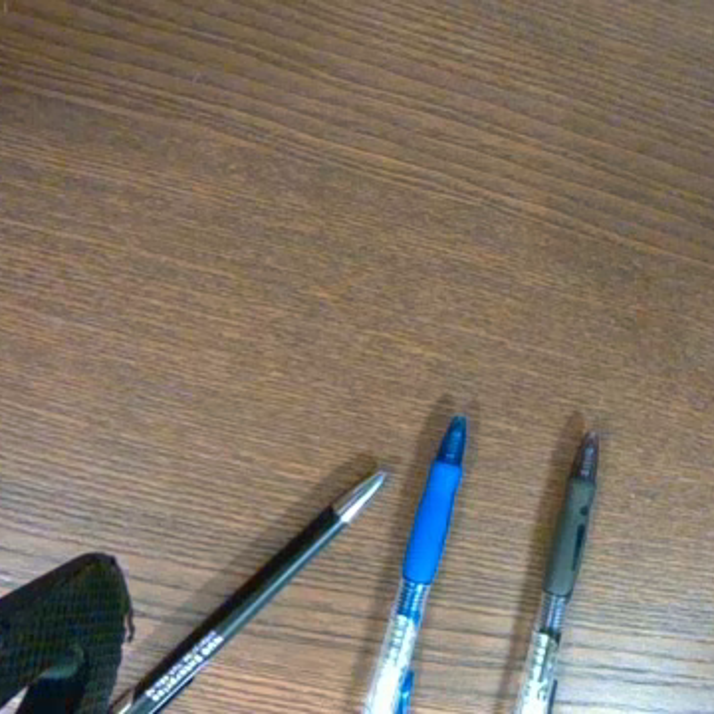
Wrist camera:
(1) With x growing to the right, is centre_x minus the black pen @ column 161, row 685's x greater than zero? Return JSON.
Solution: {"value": "yes"}
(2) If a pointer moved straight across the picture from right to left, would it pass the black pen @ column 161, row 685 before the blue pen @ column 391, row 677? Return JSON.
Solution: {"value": "no"}
